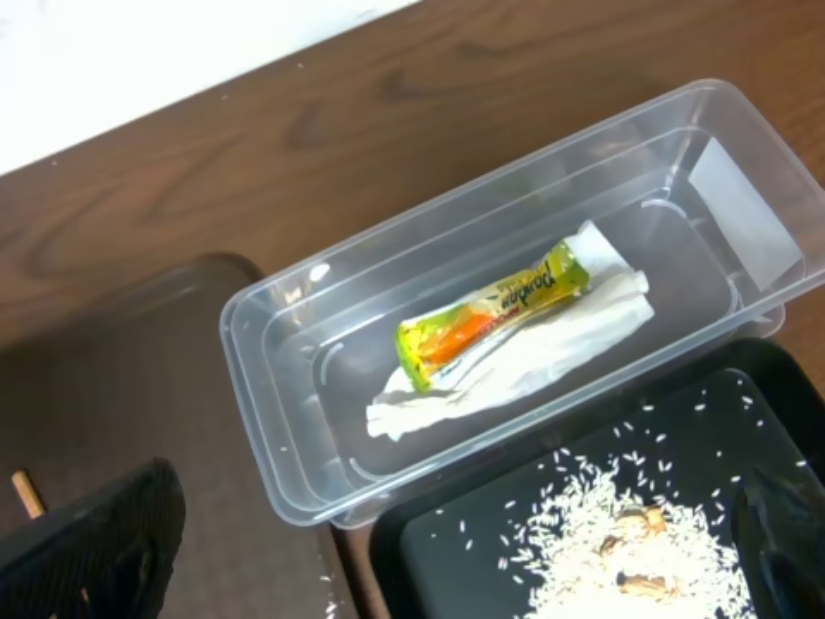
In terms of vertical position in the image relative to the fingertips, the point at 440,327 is further up.
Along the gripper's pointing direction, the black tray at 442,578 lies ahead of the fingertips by 6.6 inches.
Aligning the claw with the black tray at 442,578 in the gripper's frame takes 0.2 inches to the left and 8.7 inches down.
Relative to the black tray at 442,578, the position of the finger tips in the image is higher.
